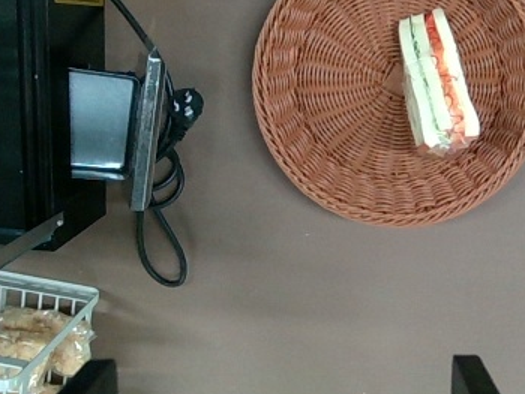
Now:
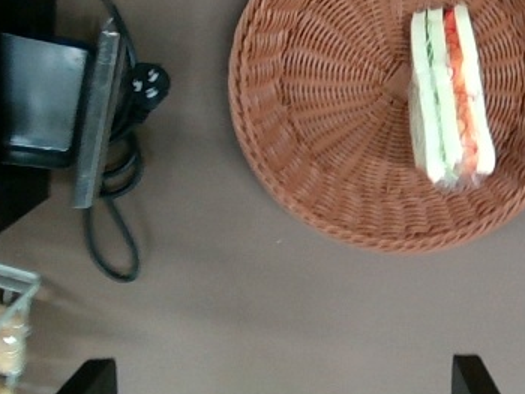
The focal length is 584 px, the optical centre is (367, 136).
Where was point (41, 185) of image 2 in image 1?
[98, 203]
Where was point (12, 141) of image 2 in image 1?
[79, 160]
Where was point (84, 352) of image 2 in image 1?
[142, 358]
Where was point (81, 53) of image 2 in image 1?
[130, 82]
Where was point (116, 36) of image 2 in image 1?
[159, 62]
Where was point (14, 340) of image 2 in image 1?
[81, 346]
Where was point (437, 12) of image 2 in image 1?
[419, 17]
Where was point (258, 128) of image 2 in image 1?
[281, 129]
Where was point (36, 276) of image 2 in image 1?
[96, 290]
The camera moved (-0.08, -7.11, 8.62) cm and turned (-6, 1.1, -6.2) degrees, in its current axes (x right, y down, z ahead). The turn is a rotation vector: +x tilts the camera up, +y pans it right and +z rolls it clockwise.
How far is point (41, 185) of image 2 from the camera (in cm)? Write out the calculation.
In image 1: (98, 203)
Lens distortion: small
With the camera's turn undone = (98, 203) rotated by (6, -1.1, 6.2) degrees = (83, 112)
Disparity in y = 112 − 185 = -73 px
Pixels from centre = 112 − 136 = -24 px
Depth = (focal length × move down − pixels from centre × move ahead) / disparity = (584 × (-7.11) − (-24) × 8.62) / (-73) = (-4152.24 − (-206.88)) / (-73) = -3945.36 / (-73) = 54.0 cm
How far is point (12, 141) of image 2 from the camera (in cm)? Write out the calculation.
In image 1: (79, 160)
Lens distortion: small
With the camera's turn undone = (79, 160) rotated by (6, -1.1, 6.2) degrees = (66, 66)
Disparity in y = 66 − 141 = -75 px
Pixels from centre = 66 − 136 = -70 px
Depth = (focal length × move down − pixels from centre × move ahead) / disparity = (584 × (-7.11) − (-70) × 8.62) / (-75) = (-4152.24 − (-603.4)) / (-75) = -3548.84 / (-75) = 47.3 cm
